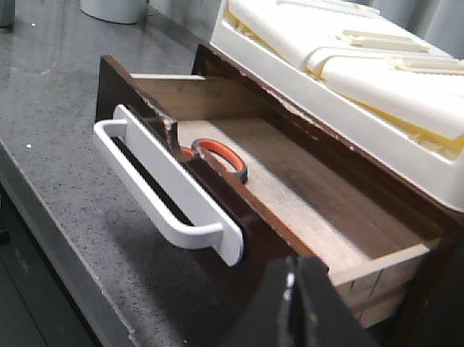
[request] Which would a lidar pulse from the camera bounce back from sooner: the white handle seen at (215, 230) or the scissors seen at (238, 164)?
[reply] the white handle
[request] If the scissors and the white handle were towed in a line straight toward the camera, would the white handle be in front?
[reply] yes
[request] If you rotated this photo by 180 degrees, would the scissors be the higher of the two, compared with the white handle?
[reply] no
